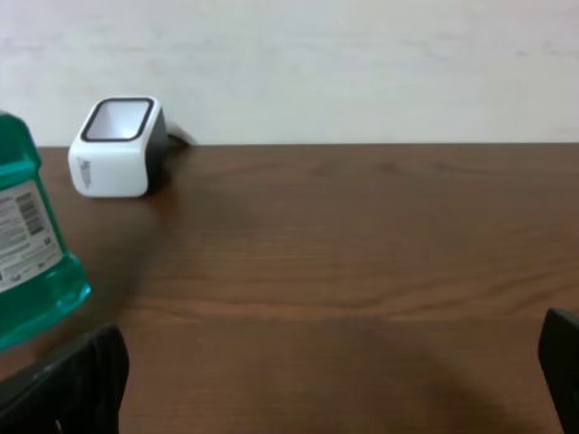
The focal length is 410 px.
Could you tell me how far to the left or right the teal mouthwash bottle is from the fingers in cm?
Just about 17.2 centimetres left.
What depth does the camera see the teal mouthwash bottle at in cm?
About 21.9 centimetres.
